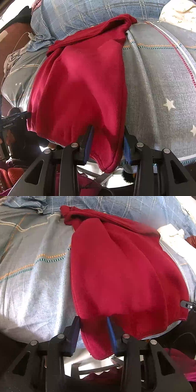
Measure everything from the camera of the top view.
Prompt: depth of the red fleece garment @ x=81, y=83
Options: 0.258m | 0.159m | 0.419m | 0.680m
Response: 0.159m

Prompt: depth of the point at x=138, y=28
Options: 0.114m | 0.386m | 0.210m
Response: 0.210m

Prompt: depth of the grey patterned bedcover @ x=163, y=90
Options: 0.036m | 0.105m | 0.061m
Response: 0.105m

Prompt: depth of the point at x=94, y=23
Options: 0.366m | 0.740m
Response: 0.366m

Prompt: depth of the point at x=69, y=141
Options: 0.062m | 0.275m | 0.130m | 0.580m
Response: 0.130m

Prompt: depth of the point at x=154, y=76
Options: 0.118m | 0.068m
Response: 0.118m

